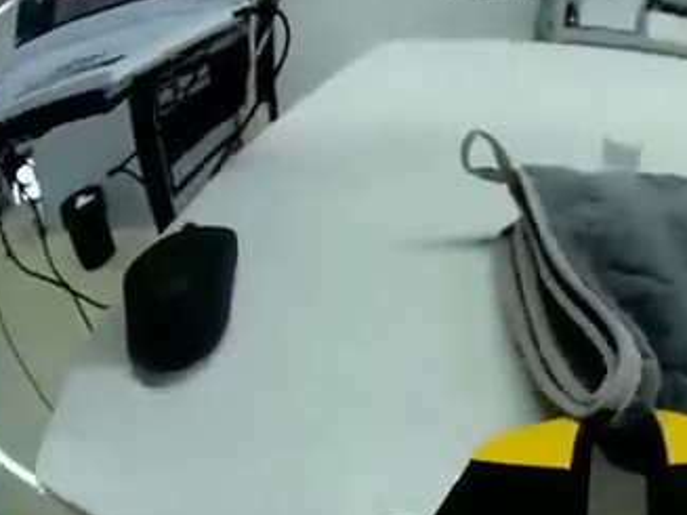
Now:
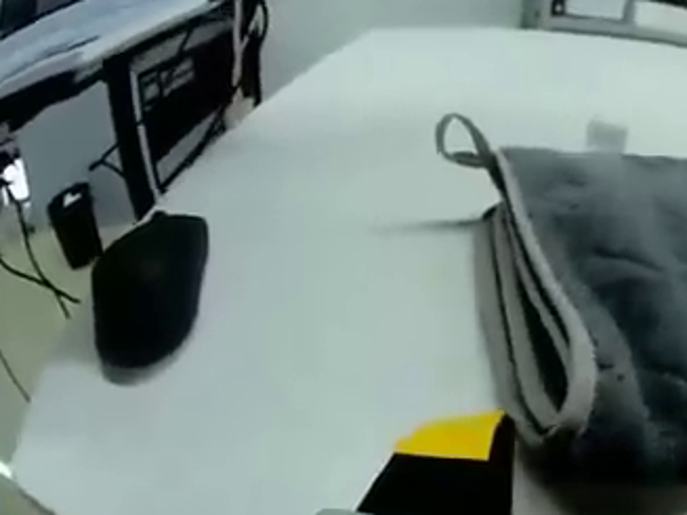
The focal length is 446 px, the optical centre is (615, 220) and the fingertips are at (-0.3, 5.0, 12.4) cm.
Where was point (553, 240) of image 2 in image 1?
[577, 255]
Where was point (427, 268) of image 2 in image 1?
[448, 282]
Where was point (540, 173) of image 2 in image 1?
[560, 190]
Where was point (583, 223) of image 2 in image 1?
[601, 240]
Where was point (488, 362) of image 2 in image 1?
[509, 374]
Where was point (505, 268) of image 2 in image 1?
[528, 282]
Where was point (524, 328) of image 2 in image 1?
[552, 340]
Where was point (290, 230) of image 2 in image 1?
[317, 244]
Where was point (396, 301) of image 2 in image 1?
[420, 315]
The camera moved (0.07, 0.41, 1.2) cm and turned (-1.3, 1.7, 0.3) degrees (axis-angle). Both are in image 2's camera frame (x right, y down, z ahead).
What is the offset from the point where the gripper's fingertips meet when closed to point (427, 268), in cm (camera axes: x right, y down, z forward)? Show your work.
In image 1: (448, 282)
Lens distortion: small
Without the rotation = (448, 282) rotated by (1.3, -1.7, -0.3) degrees = (434, 273)
Shift in x = 434 - 427 = 7 px, too small to triangulate
Depth ≈ 20.4 cm
Right of the camera ≈ -9.2 cm
Down from the camera ≈ 2.3 cm
Offset = (right, down, depth) - fingertips = (-9.2, 2.3, 20.4) - (-0.3, 5.0, 12.4) = (-8.9, -2.7, 8.0) cm
Would the fingertips close on that exact spot? no
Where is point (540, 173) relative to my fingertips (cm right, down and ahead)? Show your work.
In image 1: (560, 190)
Lens distortion: small
Without the rotation = (560, 190) rotated by (1.3, -1.7, -0.3) degrees = (546, 180)
Shift in y = 180 - 173 = 7 px, too small to triangulate
Depth ≈ 22.1 cm
Right of the camera = (x - centre x) · depth / focal length = (540 - 615) · 22.1 / 446 = -3.7 cm
Down from the camera = (y - centre y) · depth / focal length = (173 - 220) · 22.1 / 446 = -2.3 cm
Offset = (right, down, depth) - fingertips = (-3.7, -2.3, 22.1) - (-0.3, 5.0, 12.4) = (-3.4, -7.3, 9.7) cm
Would the fingertips close on that exact spot? no
